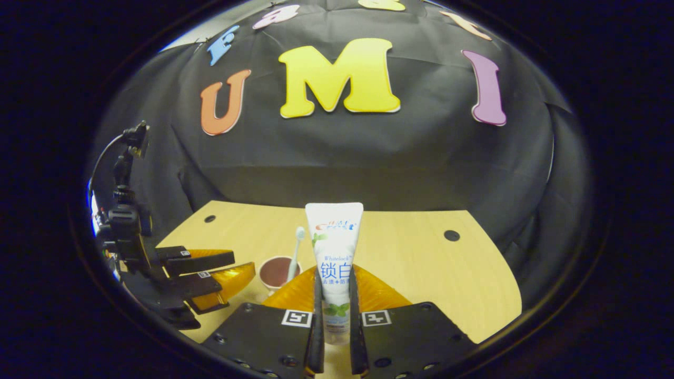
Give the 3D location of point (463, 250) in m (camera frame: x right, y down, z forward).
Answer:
(0.368, 0.188, 0.368)

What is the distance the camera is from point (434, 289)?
0.279 meters

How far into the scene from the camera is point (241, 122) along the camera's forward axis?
58.1 cm

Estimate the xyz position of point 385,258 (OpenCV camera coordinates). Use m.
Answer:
(0.123, 0.191, 0.397)

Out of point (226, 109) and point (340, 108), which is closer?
point (340, 108)

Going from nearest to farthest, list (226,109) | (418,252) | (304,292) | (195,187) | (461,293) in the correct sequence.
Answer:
1. (304,292)
2. (461,293)
3. (418,252)
4. (226,109)
5. (195,187)

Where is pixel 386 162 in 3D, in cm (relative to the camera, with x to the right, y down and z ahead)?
(15.1, -11.2, 50.9)

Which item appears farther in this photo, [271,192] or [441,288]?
[271,192]

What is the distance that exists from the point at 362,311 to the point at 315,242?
0.233 ft

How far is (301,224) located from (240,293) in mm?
329

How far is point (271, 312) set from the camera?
0.059 meters

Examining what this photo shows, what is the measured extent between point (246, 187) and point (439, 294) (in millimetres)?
822

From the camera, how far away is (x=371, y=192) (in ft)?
1.887

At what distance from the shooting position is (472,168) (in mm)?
435

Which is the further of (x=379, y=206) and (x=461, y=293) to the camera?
(x=379, y=206)

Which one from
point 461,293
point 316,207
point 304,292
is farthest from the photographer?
point 461,293

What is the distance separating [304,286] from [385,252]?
1.212 feet

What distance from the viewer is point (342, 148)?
52.4 centimetres

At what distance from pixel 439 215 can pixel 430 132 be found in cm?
33.6

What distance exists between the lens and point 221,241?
0.452 meters

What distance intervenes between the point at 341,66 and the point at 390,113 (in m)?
0.254

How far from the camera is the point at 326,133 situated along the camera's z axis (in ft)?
1.713

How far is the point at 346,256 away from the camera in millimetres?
121
